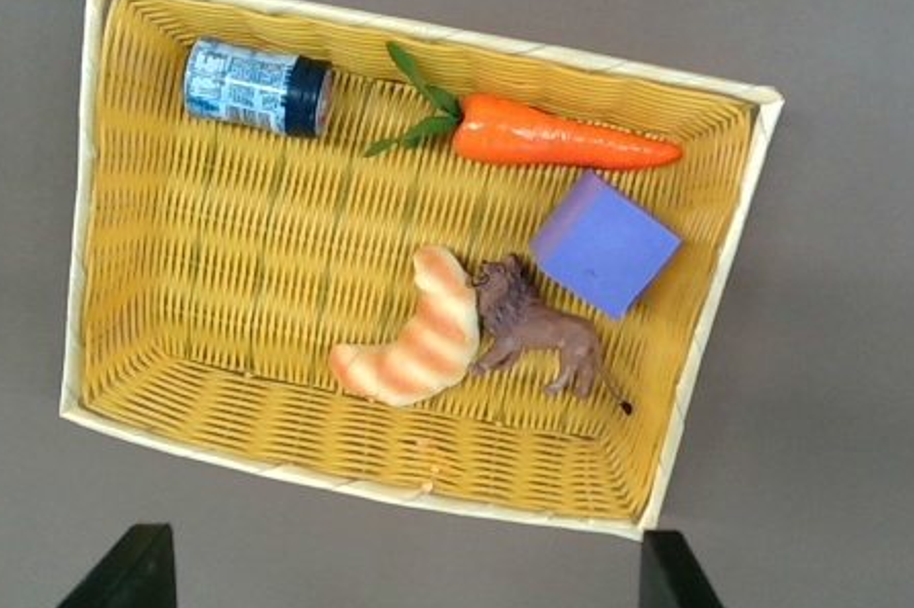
The yellow basket measures 383 mm across.
The depth of the yellow basket is 477 mm.
